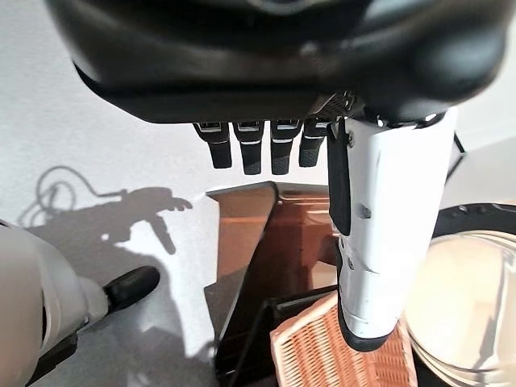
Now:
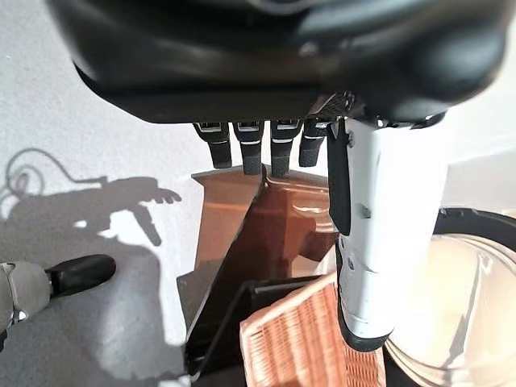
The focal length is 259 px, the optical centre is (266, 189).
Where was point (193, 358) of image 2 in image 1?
[224, 372]
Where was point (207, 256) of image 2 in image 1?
[228, 270]
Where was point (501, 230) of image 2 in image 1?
out of view
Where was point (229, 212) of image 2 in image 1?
[245, 225]
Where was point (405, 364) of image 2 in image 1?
[436, 367]
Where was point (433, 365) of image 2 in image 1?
[464, 367]
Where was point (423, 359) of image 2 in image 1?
[453, 362]
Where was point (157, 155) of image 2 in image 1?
[172, 177]
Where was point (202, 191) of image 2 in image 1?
[218, 207]
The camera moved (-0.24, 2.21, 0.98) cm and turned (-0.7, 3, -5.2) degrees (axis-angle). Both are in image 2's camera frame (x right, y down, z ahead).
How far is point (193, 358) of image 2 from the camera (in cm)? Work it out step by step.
Same point in image 1: (224, 372)
Lens distortion: small
With the camera's turn undone = (224, 372) rotated by (0.7, -3, 5.2) degrees = (194, 364)
Parallax in y = 364 - 358 = 6 px, too small to triangulate
Depth ≈ 55.8 cm
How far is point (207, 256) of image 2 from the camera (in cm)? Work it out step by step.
Same point in image 1: (228, 270)
Lens distortion: small
With the camera's turn undone = (228, 270) rotated by (0.7, -3, 5.2) degrees = (207, 263)
Parallax in y = 263 - 256 = 7 px, too small to triangulate
Depth ≈ 64.5 cm
